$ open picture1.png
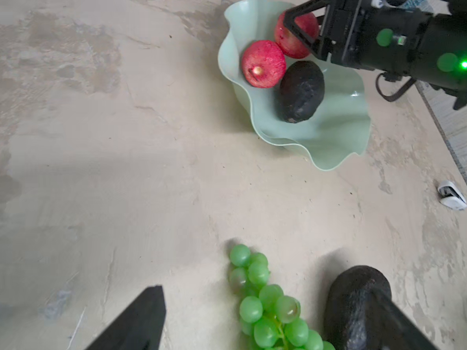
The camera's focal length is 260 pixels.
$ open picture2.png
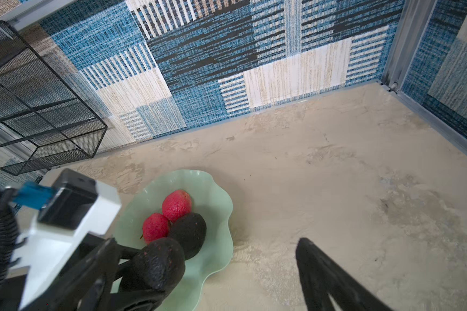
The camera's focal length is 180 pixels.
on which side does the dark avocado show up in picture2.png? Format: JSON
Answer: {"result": "left"}
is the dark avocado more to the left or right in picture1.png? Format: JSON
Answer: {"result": "right"}
